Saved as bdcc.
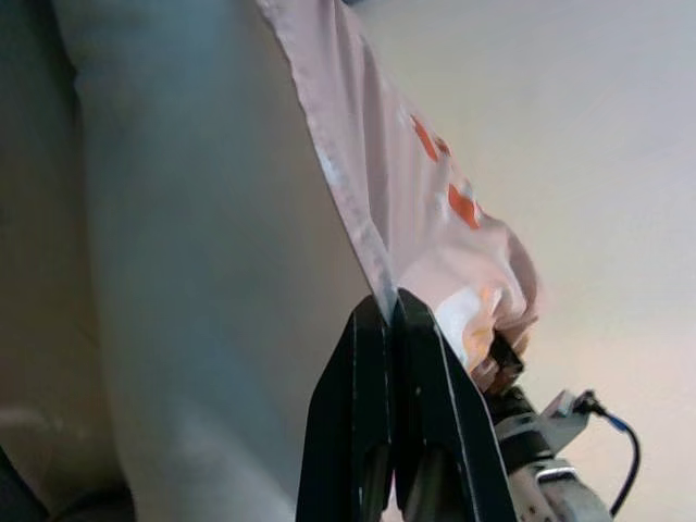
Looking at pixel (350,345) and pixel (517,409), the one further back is pixel (517,409).
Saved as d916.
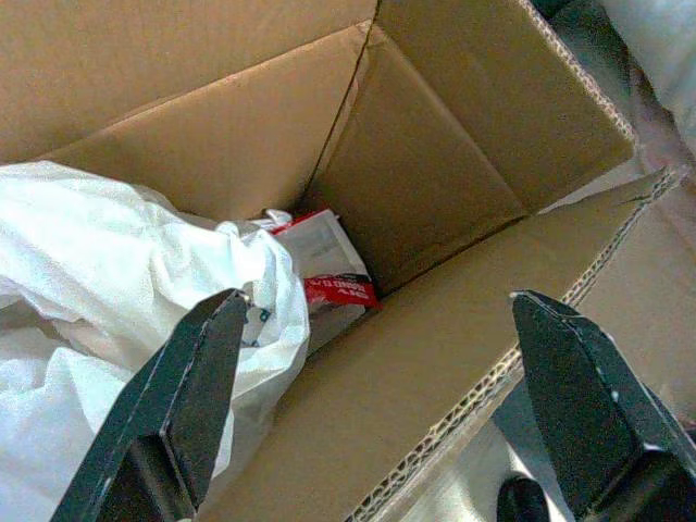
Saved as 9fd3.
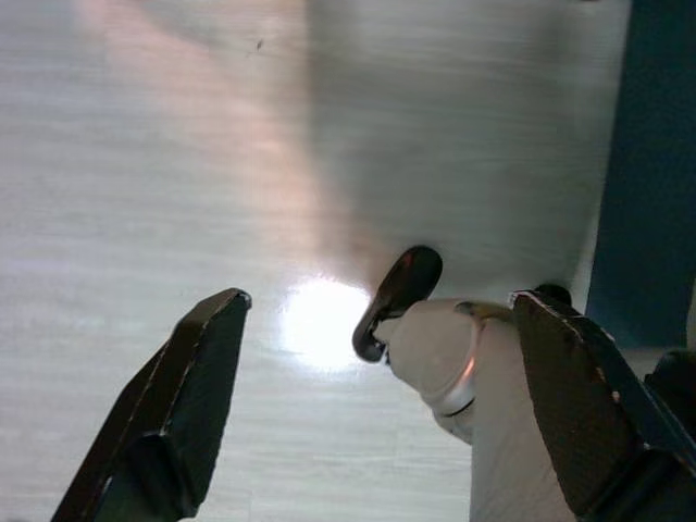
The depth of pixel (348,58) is 24.6 inches.
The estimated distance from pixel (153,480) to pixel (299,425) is 25.7 inches.
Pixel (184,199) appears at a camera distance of 24.9 inches.
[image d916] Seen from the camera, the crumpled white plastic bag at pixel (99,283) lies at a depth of 7.0 inches.
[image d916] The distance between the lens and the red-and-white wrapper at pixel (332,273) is 18.0 inches.
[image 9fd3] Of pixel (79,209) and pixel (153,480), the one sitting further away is pixel (79,209).
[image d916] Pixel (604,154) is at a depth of 9.4 inches.
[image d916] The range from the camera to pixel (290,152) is 15.6 inches.
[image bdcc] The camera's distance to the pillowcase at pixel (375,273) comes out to 3.8 inches.
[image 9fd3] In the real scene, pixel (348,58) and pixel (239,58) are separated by 6.0 inches, point to point.
